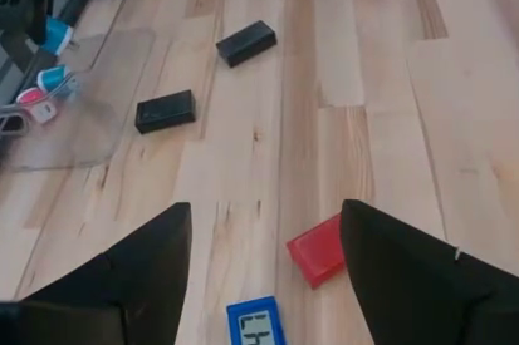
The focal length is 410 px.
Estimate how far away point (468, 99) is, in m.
0.356
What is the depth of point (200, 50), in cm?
49.9
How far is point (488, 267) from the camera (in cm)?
6.8
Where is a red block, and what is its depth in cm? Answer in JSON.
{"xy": [316, 250], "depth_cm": 29.1}
